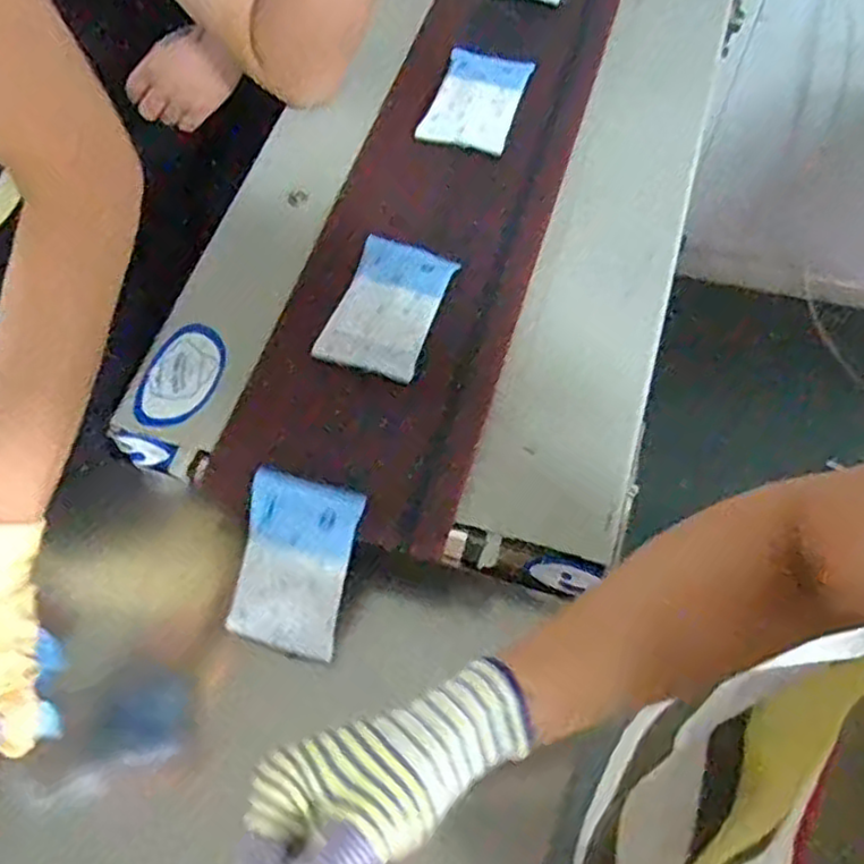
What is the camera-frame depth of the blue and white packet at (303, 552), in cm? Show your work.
Edge pixels: (313, 481), (276, 650)
Real size parallel to the image plane ≈ 13.3 cm
Size in the image = √((313 − 276)² + (650 − 481)²) = 173 px
Focal length ≈ 800 px
Distance = focal length × real size / size in the image = 800 × 13.3 / 173 = 61.5 cm
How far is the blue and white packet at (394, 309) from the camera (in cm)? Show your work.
Edge pixels: (412, 245), (359, 369)
Real size parallel to the image plane ≈ 11.6 cm
Size in the image = √((412 − 359)² + (369 − 245)²) = 135 px
Distance = focal length × real size / size in the image = 800 × 11.6 / 135 = 68.7 cm
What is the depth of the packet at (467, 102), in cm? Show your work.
Edge pixels: (492, 56), (456, 146)
Real size parallel to the image plane ≈ 9.9 cm
Size in the image = √((492 − 456)² + (146 − 56)²) = 97 px
Distance = focal length × real size / size in the image = 800 × 9.9 / 97 = 81.6 cm
